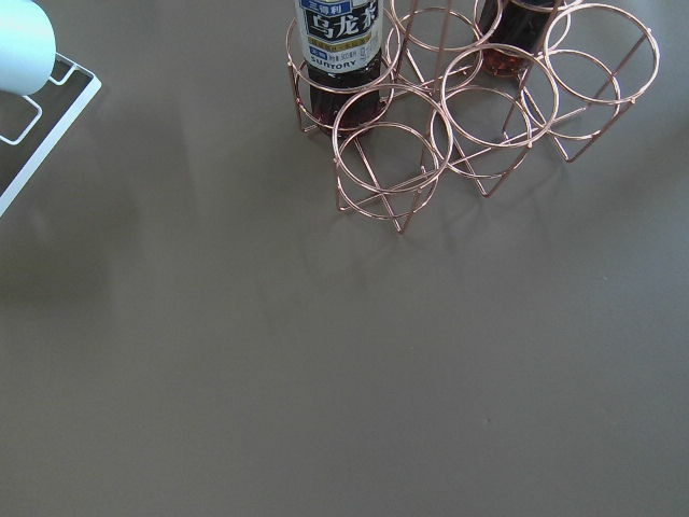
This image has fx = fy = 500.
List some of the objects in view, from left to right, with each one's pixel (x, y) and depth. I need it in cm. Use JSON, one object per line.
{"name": "white metal cup rack", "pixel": [12, 181], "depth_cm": 48.0}
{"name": "light blue cup", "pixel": [27, 38], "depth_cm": 38.8}
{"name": "dark tea bottle", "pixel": [341, 40], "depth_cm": 35.3}
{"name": "white metal cup rack", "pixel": [476, 108], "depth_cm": 49.7}
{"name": "dark tea bottle", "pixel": [519, 26], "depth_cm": 42.7}

